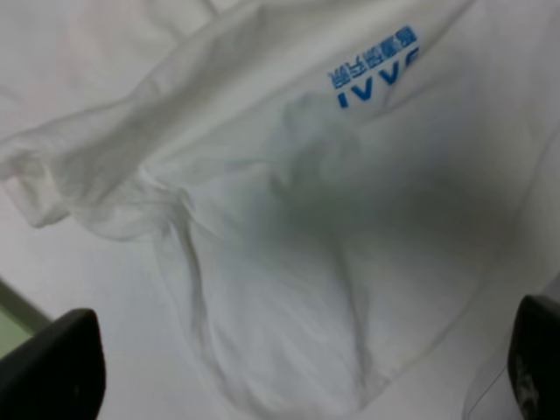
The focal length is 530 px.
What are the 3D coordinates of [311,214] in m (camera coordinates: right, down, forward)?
(0.014, 0.001, 0.289)

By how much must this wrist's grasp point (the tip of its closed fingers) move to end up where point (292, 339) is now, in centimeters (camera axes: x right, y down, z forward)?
(0.1, 3.8, 16.4)

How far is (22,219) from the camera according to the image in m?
0.269

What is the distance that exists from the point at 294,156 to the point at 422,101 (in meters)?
0.087

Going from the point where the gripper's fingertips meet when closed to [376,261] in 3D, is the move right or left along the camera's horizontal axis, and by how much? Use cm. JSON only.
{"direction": "right", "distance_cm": 4.9}

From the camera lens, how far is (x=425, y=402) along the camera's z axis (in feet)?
1.029

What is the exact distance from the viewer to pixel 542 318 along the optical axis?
10.9 cm

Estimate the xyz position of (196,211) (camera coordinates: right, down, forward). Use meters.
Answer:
(-0.046, -0.001, 0.276)

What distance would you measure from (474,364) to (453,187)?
0.107 m

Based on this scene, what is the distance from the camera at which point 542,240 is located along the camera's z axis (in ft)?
1.089

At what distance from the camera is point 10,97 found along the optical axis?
0.876 feet

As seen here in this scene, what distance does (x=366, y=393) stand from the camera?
303mm

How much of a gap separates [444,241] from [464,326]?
0.053 metres

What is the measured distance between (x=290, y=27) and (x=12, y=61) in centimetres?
14.1

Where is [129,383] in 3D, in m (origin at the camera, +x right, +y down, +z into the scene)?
(-0.081, 0.088, 0.276)

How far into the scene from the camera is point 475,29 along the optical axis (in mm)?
314

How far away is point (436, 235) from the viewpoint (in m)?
0.316

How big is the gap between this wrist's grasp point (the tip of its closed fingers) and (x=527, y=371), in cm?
5.0

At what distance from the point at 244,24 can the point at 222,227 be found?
0.338ft

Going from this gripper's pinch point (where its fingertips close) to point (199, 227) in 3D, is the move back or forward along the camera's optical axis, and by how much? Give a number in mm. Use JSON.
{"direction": "forward", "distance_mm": 153}

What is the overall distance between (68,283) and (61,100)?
0.093 meters

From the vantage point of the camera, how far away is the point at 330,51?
0.287m
